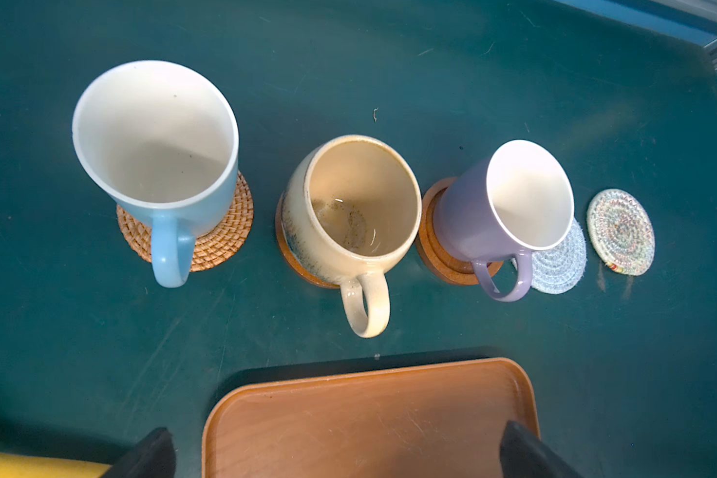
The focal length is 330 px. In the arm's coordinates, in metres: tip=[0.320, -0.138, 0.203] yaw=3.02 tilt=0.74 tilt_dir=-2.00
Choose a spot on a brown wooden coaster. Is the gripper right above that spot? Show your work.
Brown wooden coaster: pixel (456, 271)
Where the gripper would land: (269, 369)
Gap right in the picture ≈ 0.178 m
Gap up in the picture ≈ 0.082 m
Picture right, in the arm's axes = (cos(yaw), sin(yaw)) = (cos(3.02), sin(3.02)) = (-0.993, 0.121)
Picture up, in the arm's axes = (-sin(yaw), cos(yaw)) = (-0.121, -0.993)
Move = gap right × picture right + gap up × picture up = 0.178 × (-0.993, 0.121) + 0.082 × (-0.121, -0.993) = (-0.187, -0.060) m
Goal = tip + move = (0.320, -0.138) + (-0.187, -0.060) = (0.133, -0.198) m
Distance to move = √((-0.187)² + (-0.060)²) = 0.196 m
Lined up (within 0.02 m)? 0.196 ≥ 0.02, so no
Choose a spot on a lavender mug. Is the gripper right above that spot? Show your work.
Lavender mug: pixel (524, 205)
Where the gripper would land: (269, 369)
Gap right in the picture ≈ 0.222 m
Gap up in the picture ≈ 0.134 m
Picture right, in the arm's axes = (cos(yaw), sin(yaw)) = (cos(3.02), sin(3.02)) = (-0.993, 0.121)
Picture up, in the arm's axes = (-sin(yaw), cos(yaw)) = (-0.121, -0.993)
Move = gap right × picture right + gap up × picture up = 0.222 × (-0.993, 0.121) + 0.134 × (-0.121, -0.993) = (-0.237, -0.106) m
Goal = tip + move = (0.320, -0.138) + (-0.237, -0.106) = (0.083, -0.244) m
Distance to move = √((-0.237)² + (-0.106)²) = 0.260 m
Lined up (within 0.02 m)? 0.260 ≥ 0.02, so no
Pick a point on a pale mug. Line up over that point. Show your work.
Pale mug: pixel (154, 124)
Where the gripper would land: (269, 369)
Gap right in the picture ≈ -0.089 m
Gap up in the picture ≈ 0.154 m
Picture right, in the arm's axes = (cos(yaw), sin(yaw)) = (cos(3.02), sin(3.02)) = (-0.993, 0.121)
Picture up, in the arm's axes = (-sin(yaw), cos(yaw)) = (-0.121, -0.993)
Move = gap right × picture right + gap up × picture up = -0.089 × (-0.993, 0.121) + 0.154 × (-0.121, -0.993) = (0.070, -0.164) m
Goal = tip + move = (0.320, -0.138) + (0.070, -0.164) = (0.390, -0.302) m
Distance to move = √(0.070² + (-0.164)²) = 0.178 m
Lined up to begin with (within 0.02 m)? 0.178 ≥ 0.02, so no
